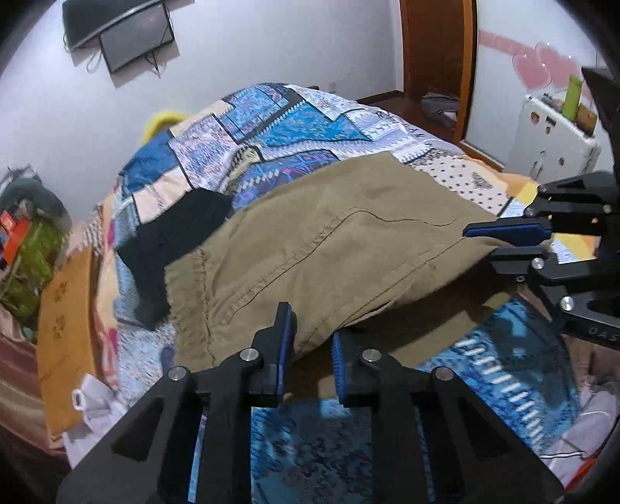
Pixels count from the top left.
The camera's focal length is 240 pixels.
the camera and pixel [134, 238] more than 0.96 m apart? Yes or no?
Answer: no
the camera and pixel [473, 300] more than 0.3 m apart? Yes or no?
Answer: no
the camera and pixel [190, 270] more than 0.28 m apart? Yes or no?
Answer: no
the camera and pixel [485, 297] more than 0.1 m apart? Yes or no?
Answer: yes
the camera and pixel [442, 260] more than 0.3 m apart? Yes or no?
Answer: no
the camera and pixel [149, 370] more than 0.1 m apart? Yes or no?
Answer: yes
